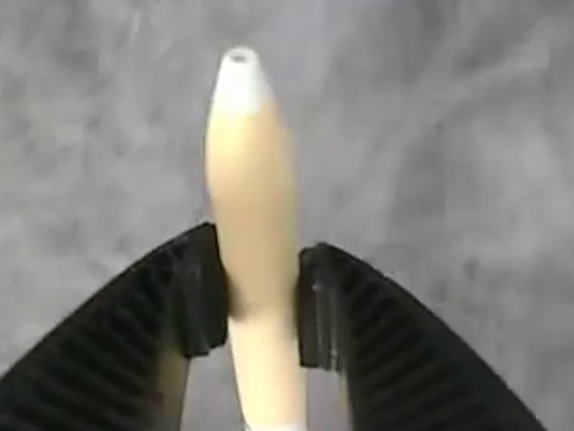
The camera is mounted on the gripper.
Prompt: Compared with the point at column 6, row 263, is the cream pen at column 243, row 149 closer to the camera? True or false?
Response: true

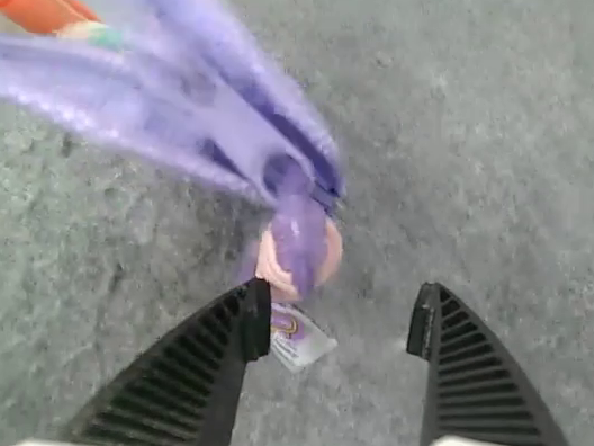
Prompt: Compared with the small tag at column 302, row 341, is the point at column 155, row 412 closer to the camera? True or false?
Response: true

